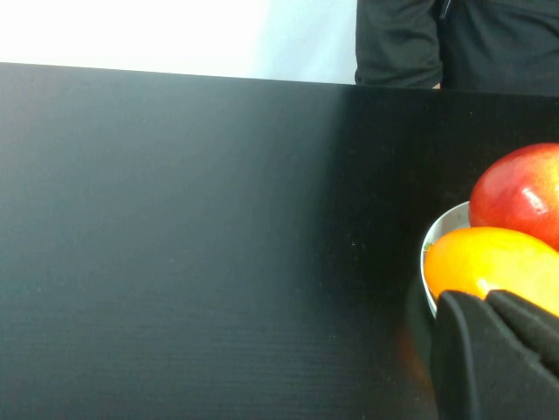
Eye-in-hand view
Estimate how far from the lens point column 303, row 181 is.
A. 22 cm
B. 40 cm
B. 40 cm
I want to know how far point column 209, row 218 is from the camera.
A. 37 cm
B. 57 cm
A. 37 cm
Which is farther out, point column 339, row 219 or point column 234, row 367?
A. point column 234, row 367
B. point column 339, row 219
B. point column 339, row 219
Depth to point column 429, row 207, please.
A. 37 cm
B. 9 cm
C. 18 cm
A. 37 cm
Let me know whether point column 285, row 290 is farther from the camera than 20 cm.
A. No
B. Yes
B. Yes
